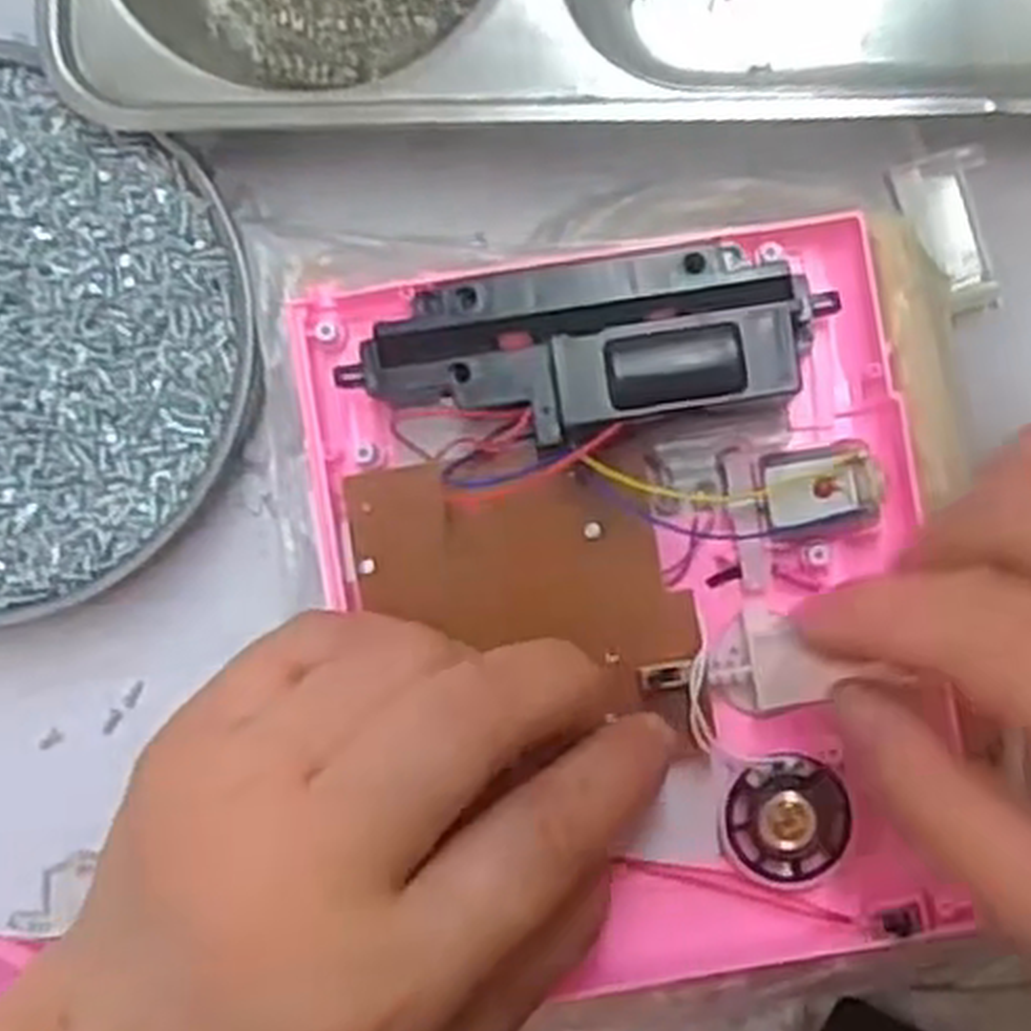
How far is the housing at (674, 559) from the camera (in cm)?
28.3
